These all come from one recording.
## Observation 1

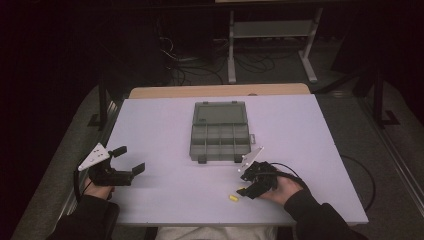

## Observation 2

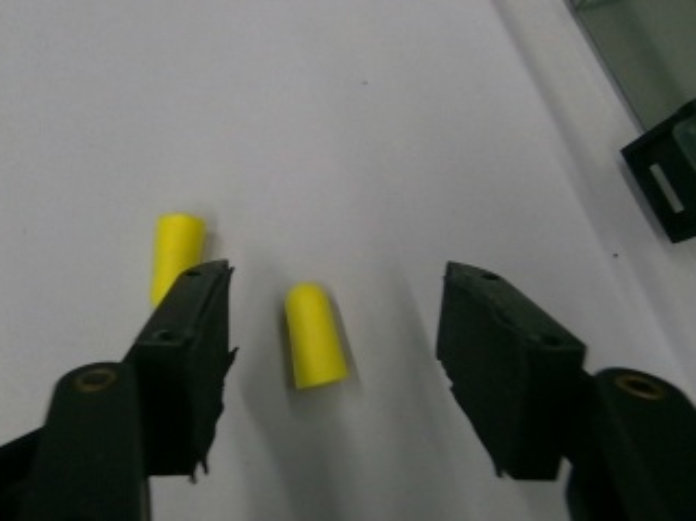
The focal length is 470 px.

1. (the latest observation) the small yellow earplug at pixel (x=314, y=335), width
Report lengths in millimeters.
The breadth of the small yellow earplug at pixel (x=314, y=335) is about 12 millimeters.
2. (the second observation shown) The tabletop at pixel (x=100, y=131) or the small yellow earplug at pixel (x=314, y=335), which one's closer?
Of the small yellow earplug at pixel (x=314, y=335) and the tabletop at pixel (x=100, y=131), the shallower in depth is the small yellow earplug.
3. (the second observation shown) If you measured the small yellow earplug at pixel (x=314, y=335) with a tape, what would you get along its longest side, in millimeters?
Lengthwise, the small yellow earplug at pixel (x=314, y=335) comes in at around 25 millimeters.
